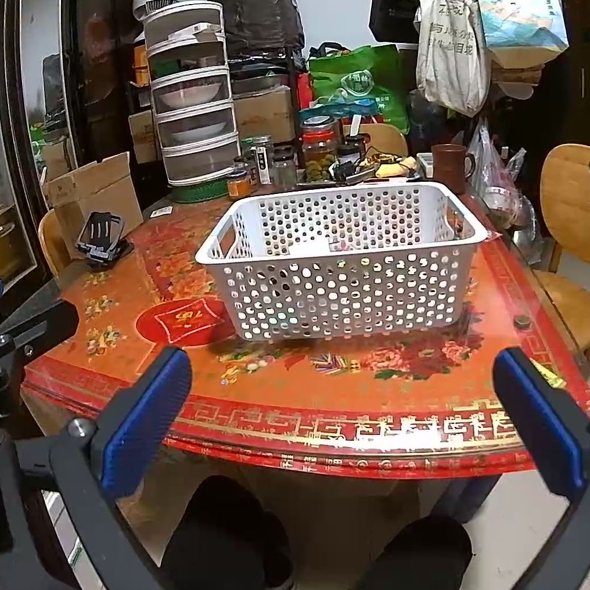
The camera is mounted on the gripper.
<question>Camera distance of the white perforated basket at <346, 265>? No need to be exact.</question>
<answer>The distance from the camera to the white perforated basket at <346, 265> is 35 cm.</answer>
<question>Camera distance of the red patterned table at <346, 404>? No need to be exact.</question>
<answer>The distance from the camera to the red patterned table at <346, 404> is 33 cm.</answer>
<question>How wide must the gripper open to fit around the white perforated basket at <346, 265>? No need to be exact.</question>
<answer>The white perforated basket at <346, 265> is roughly 28 cm across.</answer>
